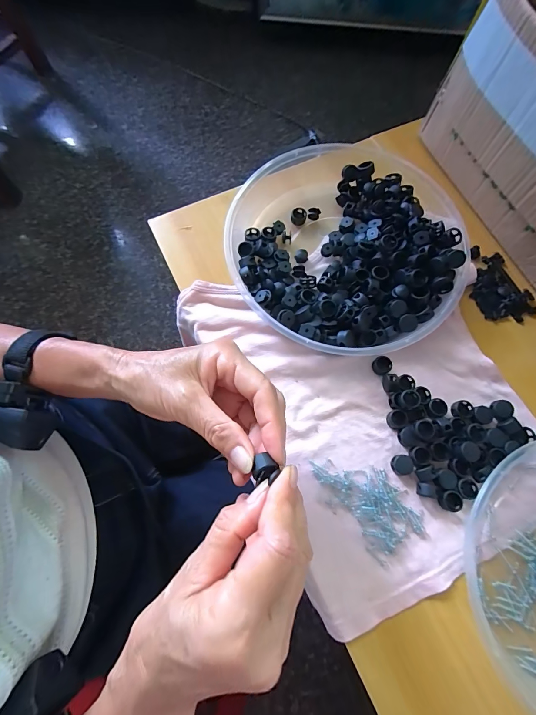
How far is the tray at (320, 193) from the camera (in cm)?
33.8
